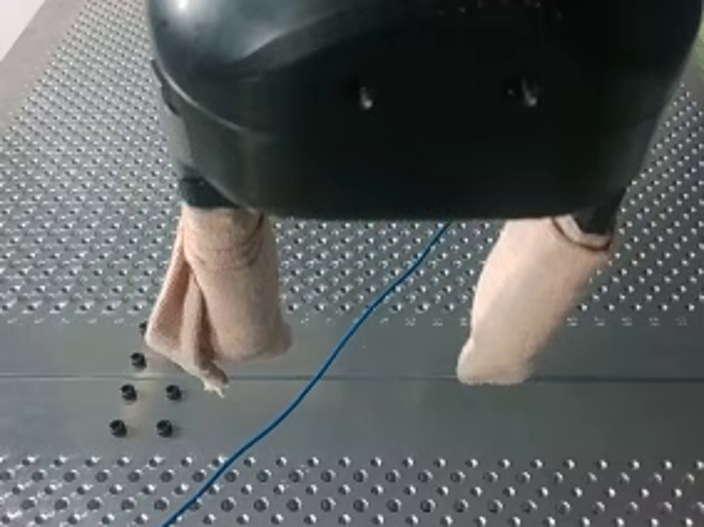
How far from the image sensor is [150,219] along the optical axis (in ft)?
2.190

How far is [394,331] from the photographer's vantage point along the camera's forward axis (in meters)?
0.565

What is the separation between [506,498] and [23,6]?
148.7cm

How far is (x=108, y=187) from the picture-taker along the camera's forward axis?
705 mm

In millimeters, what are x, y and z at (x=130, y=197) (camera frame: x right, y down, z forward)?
(-203, -60, 693)

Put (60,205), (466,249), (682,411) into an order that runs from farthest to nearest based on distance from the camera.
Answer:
(60,205) > (466,249) > (682,411)

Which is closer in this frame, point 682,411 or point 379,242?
point 682,411

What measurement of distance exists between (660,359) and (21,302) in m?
0.483

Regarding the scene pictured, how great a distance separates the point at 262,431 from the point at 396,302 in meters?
0.157

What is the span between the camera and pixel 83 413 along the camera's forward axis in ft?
1.658

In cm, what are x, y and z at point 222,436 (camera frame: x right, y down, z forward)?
(-8.5, 11.4, 49.2)

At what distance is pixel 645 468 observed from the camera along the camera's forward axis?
476 millimetres

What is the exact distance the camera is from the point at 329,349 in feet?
1.807

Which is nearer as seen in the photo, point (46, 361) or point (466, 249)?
point (46, 361)

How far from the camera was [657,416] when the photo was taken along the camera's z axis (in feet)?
1.663

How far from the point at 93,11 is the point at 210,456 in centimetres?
73.3

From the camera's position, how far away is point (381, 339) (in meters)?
0.559
